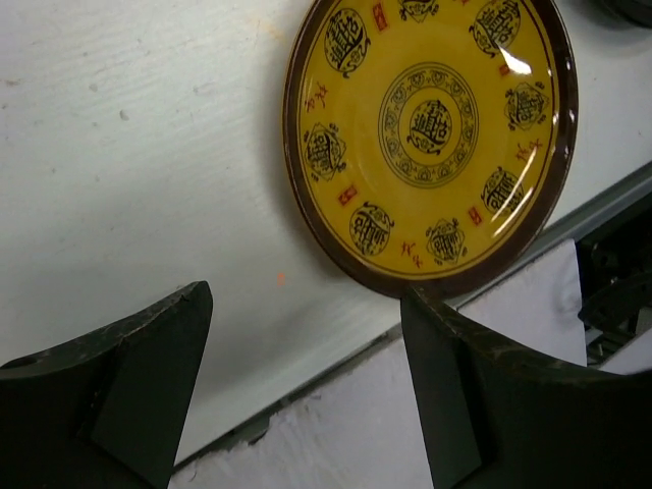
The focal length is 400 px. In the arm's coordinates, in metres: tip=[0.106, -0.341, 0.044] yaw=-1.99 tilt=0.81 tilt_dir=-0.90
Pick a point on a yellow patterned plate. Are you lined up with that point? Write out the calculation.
Yellow patterned plate: pixel (431, 109)
Where the gripper would land if lowered straight down: (281, 278)
Offset right in the image ≈ 0.069 m
Offset up in the image ≈ 0.073 m
Image right, in the arm's axes = (cos(yaw), sin(yaw)) = (cos(-1.99), sin(-1.99)) = (-0.407, -0.913)
Image up, in the arm's axes = (-sin(yaw), cos(yaw)) = (0.913, -0.407)
Move = offset right × image right + offset up × image up = 0.069 × (-0.407, -0.913) + 0.073 × (0.913, -0.407) = (0.039, -0.093) m
New position = tip + move = (0.106, -0.341) + (0.039, -0.093) = (0.145, -0.434) m
Length of the move = √(0.039² + (-0.093)²) = 0.101 m
Lined up (within 0.02 m)? 0.101 ≥ 0.02, so no
